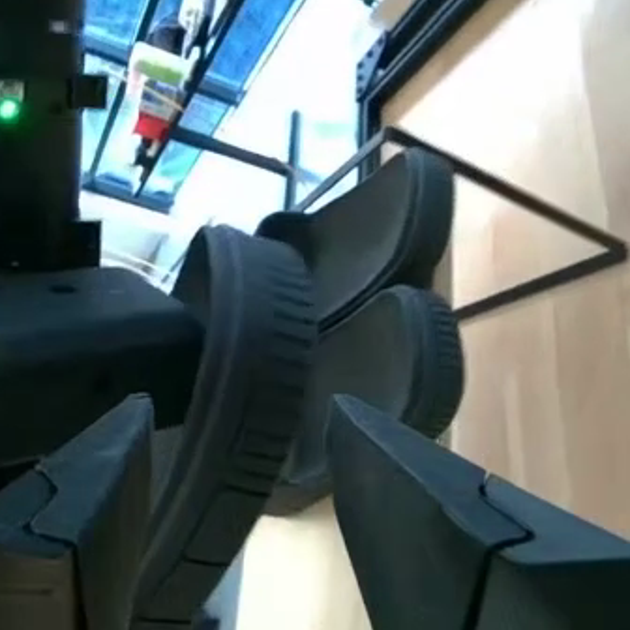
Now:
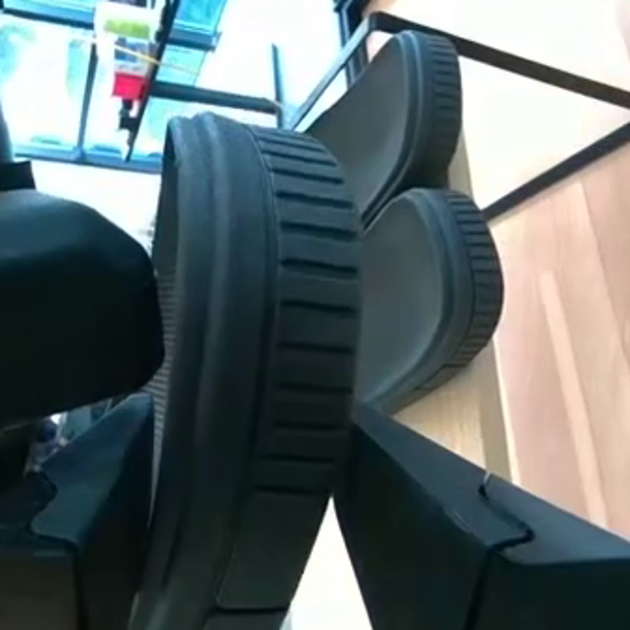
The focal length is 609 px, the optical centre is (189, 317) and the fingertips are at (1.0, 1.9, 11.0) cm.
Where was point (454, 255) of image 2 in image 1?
[426, 349]
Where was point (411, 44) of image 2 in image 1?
[417, 164]
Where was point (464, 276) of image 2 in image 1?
[432, 368]
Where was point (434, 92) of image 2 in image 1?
[430, 207]
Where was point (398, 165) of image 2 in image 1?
[390, 263]
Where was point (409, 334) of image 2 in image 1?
[383, 405]
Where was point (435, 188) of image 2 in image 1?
[419, 288]
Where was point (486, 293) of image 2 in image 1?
[448, 385]
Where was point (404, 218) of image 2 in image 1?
[389, 309]
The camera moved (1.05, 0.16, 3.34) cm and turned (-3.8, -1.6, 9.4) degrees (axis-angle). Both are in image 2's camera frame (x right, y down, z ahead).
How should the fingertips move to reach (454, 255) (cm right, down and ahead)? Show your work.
Same point in image 1: (426, 349)
Lens distortion: small, but the shift is too small to rely on once the turn is undone
Depth by eye ≈ 22.4 cm
Right of the camera = (x - centre x) · depth / focal length = (454 - 189) · 22.4 / 609 = 9.7 cm
Down from the camera = (y - centre y) · depth / focal length = (255 - 317) · 22.4 / 609 = -2.3 cm
From the fingertips = (right, down, depth) - fingertips = (9.7, -2.3, 22.4) - (1.0, 1.9, 11.0) = (8.7, -4.2, 11.4) cm
If I closed now, would that point be between the fingertips? no
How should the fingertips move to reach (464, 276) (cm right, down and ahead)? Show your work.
Same point in image 1: (432, 368)
Lens distortion: small
Corrected for the turn = (432, 368) rotated by (3.8, 1.6, -9.4) degrees = (453, 286)
Disparity in x = 453 - 464 = -11 px
Pixels from centre = 453 - 189 = 264 px
Depth = (focal length · move right - pixels from centre · move ahead) / disparity = (609 · 1.05 - 264 · 3.34) / (-11) = (639.45 - 881.76) / (-11) = -242.31 / (-11) = 22.0 cm
Right of the camera = (x - centre x) · depth / focal length = (464 - 189) · 22.0 / 609 = 9.9 cm
Down from the camera = (y - centre y) · depth / focal length = (276 - 317) · 22.0 / 609 = -1.5 cm
From the fingertips = (right, down, depth) - fingertips = (9.9, -1.5, 22.0) - (1.0, 1.9, 11.0) = (8.9, -3.4, 11.0) cm
If I closed now, would that point be between the fingertips? no
